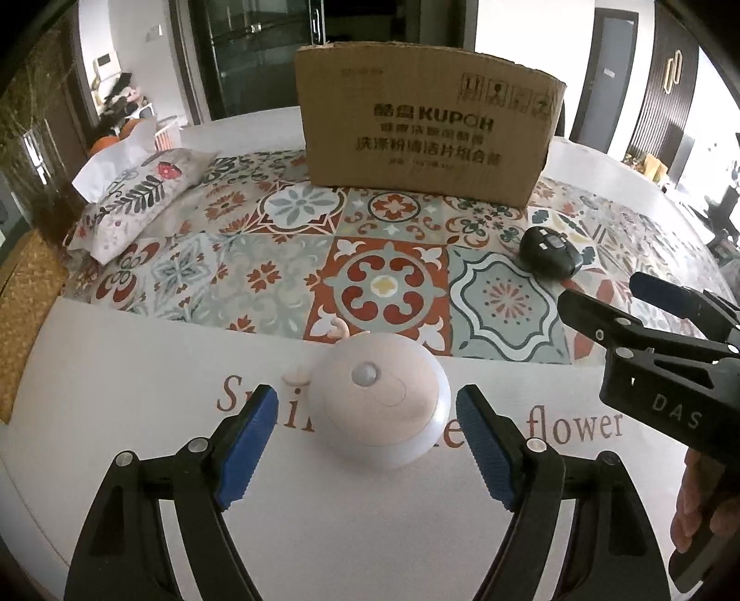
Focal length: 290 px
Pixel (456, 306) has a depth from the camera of nineteen centimetres.
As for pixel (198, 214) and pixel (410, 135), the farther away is pixel (198, 214).
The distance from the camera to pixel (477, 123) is nineteen centimetres.
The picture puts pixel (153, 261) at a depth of twenty-three centimetres.
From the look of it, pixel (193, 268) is twenty-two centimetres from the camera.
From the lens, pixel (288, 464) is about thirteen centimetres away.
